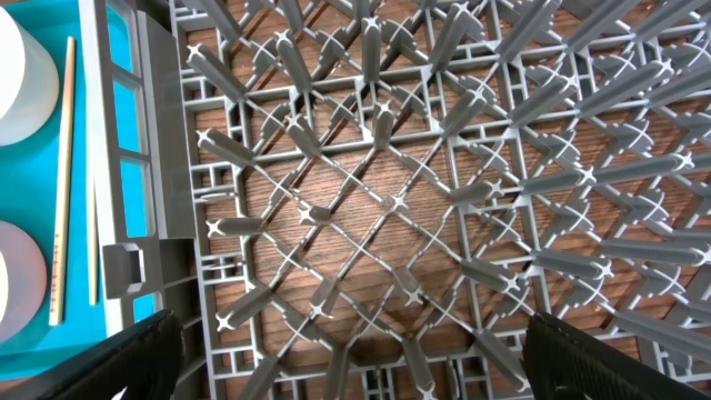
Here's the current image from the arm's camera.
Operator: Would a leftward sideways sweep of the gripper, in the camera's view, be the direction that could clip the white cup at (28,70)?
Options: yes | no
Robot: yes
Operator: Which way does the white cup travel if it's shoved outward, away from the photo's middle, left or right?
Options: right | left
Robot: left
